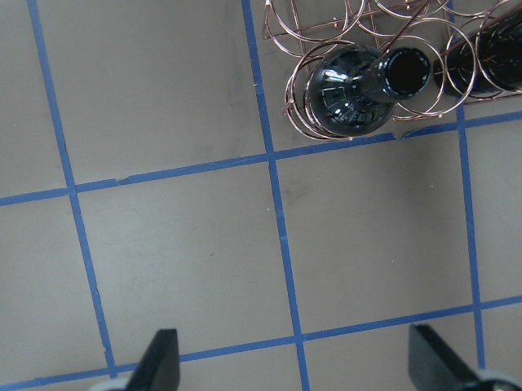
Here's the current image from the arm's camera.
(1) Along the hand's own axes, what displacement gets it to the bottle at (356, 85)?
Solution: right 5.3 cm, up 12.6 cm, forward 11.8 cm
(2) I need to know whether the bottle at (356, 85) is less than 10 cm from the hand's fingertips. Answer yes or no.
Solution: no
